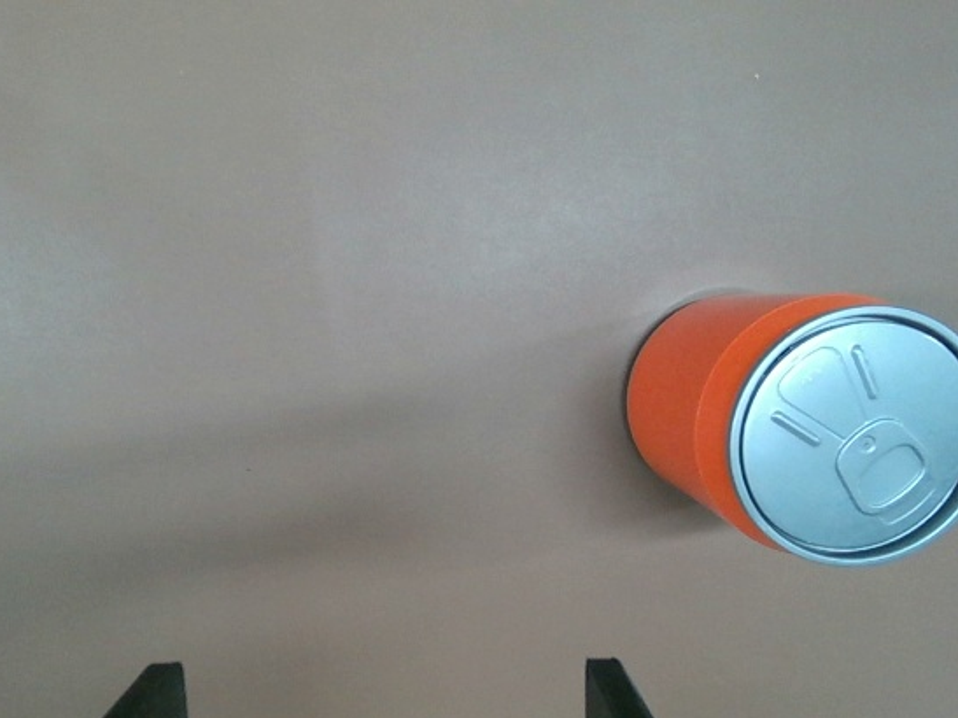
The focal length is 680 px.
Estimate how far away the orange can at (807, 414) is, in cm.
44.2
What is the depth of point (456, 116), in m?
0.580
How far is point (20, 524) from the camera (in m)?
0.652
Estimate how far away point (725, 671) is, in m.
0.673
